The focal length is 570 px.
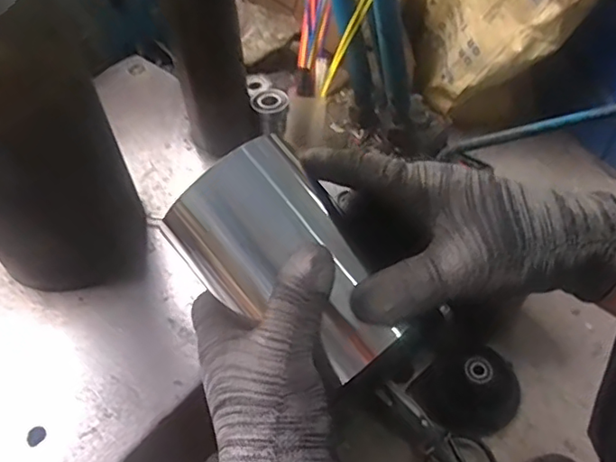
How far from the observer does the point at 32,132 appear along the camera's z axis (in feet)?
1.23

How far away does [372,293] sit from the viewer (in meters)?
0.29

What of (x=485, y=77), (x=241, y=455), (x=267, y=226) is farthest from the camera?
(x=485, y=77)

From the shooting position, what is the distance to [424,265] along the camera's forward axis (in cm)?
28.0

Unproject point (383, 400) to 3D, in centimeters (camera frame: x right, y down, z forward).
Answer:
(11.3, 25.3, 85.5)

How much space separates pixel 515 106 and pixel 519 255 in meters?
1.09

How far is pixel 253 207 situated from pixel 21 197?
18.7cm

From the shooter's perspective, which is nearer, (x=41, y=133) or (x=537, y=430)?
(x=41, y=133)

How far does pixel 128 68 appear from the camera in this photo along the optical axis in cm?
69.0

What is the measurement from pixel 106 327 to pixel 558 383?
727mm

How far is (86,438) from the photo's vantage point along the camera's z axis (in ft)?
1.37

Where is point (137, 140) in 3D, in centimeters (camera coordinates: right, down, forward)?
(-18.3, -9.7, 61.4)

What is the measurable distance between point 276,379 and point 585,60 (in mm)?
1136

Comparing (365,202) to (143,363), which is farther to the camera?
(143,363)

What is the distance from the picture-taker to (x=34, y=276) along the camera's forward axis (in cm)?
48.4

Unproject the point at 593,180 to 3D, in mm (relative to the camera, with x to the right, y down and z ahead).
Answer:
(587, -105, 1182)

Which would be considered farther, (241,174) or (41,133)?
(41,133)

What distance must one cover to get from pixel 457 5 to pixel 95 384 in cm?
93.3

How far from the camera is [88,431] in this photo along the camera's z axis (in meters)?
0.42

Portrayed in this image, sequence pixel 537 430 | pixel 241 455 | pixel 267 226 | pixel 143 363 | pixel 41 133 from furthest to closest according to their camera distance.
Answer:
pixel 537 430 > pixel 143 363 > pixel 41 133 > pixel 267 226 > pixel 241 455

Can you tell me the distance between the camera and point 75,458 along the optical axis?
16.12 inches

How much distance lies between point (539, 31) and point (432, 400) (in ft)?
2.03

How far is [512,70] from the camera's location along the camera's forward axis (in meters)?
1.04
